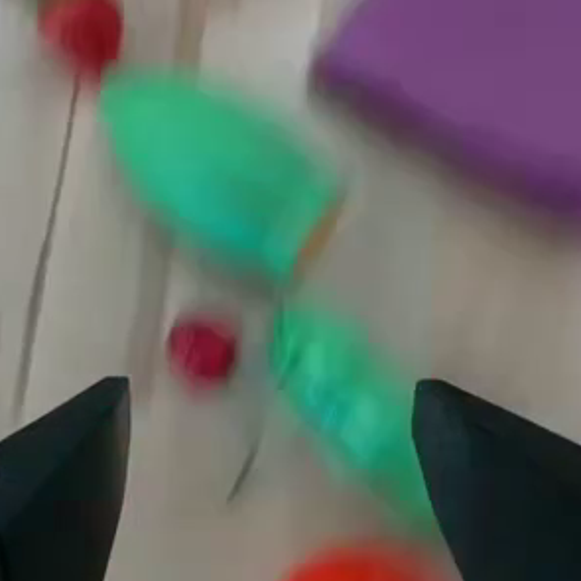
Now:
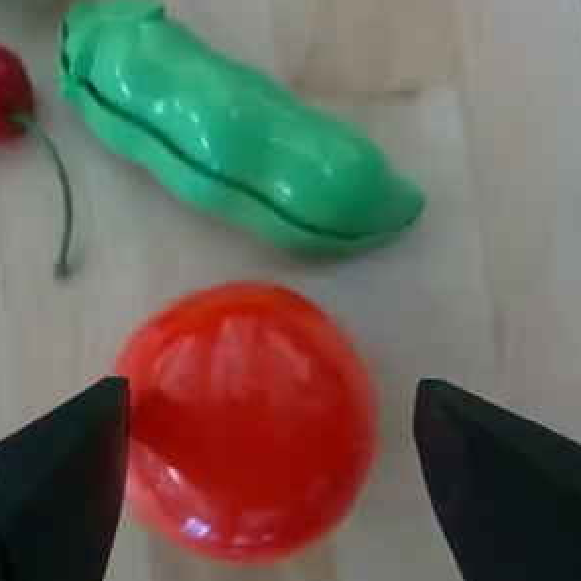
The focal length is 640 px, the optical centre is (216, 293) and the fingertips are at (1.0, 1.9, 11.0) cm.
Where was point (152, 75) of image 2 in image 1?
[331, 398]
